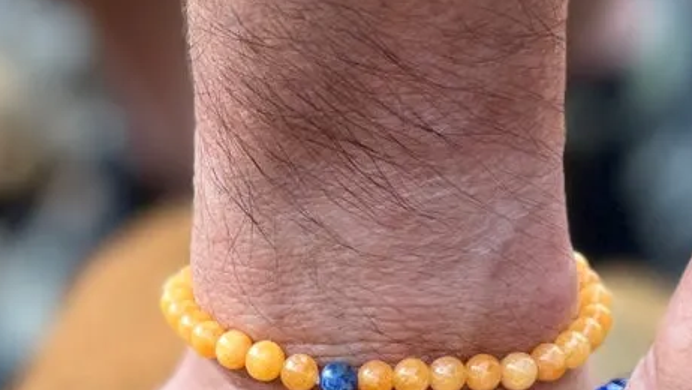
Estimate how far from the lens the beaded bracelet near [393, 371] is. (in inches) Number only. 18.0
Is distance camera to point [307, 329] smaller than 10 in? no
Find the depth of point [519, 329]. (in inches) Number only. 18.3
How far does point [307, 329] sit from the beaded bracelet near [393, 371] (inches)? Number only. 0.6
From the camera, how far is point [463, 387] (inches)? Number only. 18.3
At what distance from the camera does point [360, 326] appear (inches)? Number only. 18.0
